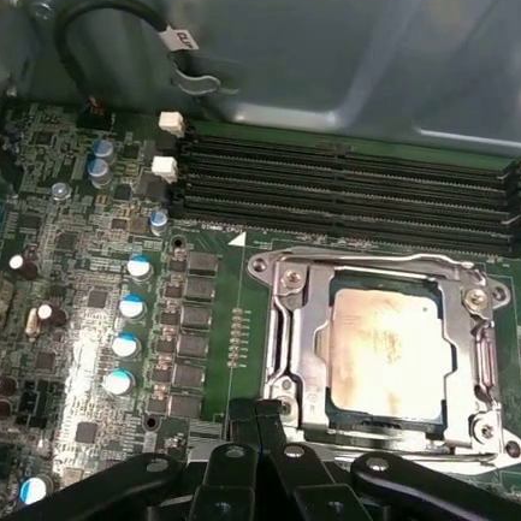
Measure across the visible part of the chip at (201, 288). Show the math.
Real span ≈ 1.0 cm
Opposite edges: (186, 287), (214, 290)
Apparent span = √((214 - 186)² + (290 - 287)²) = 28 px
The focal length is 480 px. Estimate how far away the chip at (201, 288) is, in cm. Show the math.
Distance from the camera = focal length · real span / apparent span = 480 · 1.0 / 28 = 17.1 cm
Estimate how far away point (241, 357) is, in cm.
17.2
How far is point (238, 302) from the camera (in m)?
0.18
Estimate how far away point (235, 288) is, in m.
0.18
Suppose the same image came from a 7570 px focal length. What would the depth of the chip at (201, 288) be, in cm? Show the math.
Distance from the camera = focal length · real span / apparent span = 7570 · 1.0 / 28 = 270.4 cm
